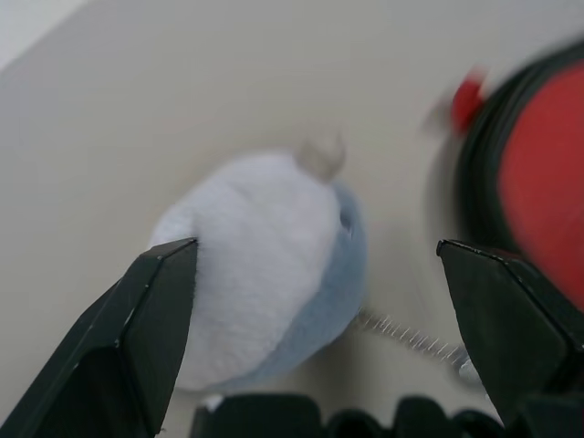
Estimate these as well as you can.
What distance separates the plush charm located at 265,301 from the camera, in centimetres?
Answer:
9.7 cm
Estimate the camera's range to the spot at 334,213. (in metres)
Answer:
0.101 m
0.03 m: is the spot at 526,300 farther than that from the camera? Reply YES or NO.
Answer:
YES
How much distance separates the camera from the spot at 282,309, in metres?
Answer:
0.101 m
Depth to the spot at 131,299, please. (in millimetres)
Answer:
66 mm
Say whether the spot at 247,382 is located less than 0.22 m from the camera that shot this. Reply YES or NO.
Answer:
YES
